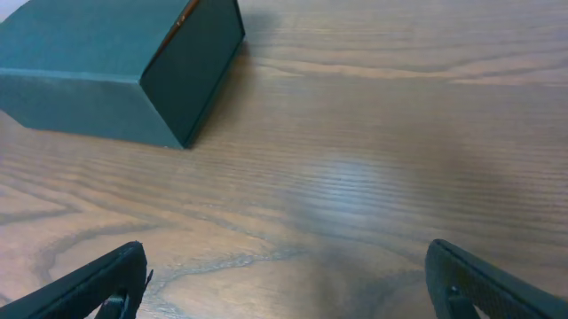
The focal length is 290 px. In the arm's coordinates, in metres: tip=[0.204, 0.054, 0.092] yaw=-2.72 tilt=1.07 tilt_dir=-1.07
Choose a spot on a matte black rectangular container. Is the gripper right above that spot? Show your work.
Matte black rectangular container: pixel (115, 65)
Where the gripper would land: (305, 312)
Error right in the picture ≈ -0.123 m
Error up in the picture ≈ 0.147 m
Picture right, in the arm's axes = (cos(yaw), sin(yaw)) = (cos(-2.72), sin(-2.72)) = (-0.912, -0.409)
Picture up, in the arm's axes = (-sin(yaw), cos(yaw)) = (0.409, -0.912)
Move = error right × picture right + error up × picture up = -0.123 × (-0.912, -0.409) + 0.147 × (0.409, -0.912) = (0.172, -0.084) m
Goal = tip + move = (0.204, 0.054) + (0.172, -0.084) = (0.376, -0.030) m
Distance to move = √(0.172² + (-0.084)²) = 0.191 m
Lined up (within 0.02 m)? 0.191 ≥ 0.02, so no
